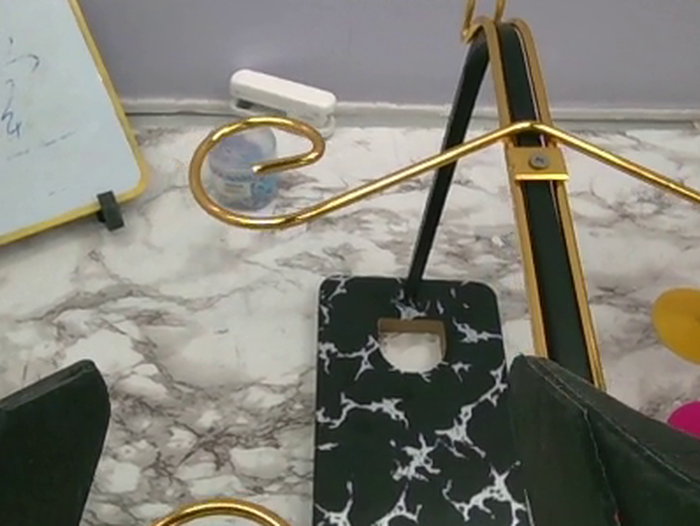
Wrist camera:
pixel (57, 321)/pixel (561, 255) closer to camera:
Pixel (561, 255).
viewer distance to pixel (262, 67):
67 centimeters.
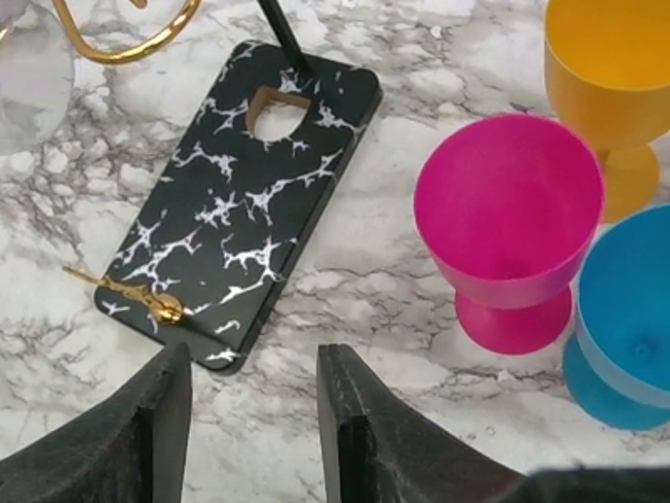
pixel (453, 374)/pixel (582, 262) closer to camera:
Pixel (582, 262).
viewer distance to pixel (218, 213):
51 centimeters.
